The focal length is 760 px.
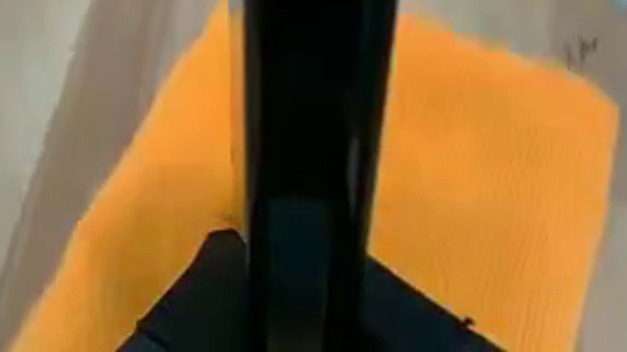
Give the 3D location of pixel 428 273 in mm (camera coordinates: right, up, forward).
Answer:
(25, -21, 174)

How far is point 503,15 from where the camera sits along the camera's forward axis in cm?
24.2

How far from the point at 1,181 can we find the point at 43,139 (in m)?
0.02

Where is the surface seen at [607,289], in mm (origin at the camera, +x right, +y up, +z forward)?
(73, -28, 204)

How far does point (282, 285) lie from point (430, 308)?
2.0 centimetres

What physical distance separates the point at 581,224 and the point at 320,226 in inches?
5.47

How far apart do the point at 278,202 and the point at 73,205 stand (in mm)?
131

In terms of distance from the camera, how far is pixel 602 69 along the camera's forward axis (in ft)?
0.78

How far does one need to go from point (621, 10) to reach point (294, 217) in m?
0.22

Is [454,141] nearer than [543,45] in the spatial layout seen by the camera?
Yes

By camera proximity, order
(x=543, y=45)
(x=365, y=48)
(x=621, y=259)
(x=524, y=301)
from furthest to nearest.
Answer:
(x=543, y=45) → (x=621, y=259) → (x=524, y=301) → (x=365, y=48)

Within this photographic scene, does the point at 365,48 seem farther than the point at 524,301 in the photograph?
No

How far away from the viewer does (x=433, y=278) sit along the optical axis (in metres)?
0.17

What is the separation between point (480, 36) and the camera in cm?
23.7

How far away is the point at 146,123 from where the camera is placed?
0.596 feet

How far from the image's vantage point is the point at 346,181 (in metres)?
0.07

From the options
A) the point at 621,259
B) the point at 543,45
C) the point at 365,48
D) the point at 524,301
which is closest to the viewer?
the point at 365,48

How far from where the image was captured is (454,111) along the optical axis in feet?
0.65

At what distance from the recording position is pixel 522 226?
0.19 metres

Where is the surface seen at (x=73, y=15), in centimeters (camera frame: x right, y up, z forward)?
(-6.9, 4.6, 21.2)

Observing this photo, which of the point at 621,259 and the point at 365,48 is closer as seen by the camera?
the point at 365,48

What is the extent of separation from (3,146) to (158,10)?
0.06 m

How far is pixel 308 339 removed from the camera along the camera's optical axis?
7.3cm
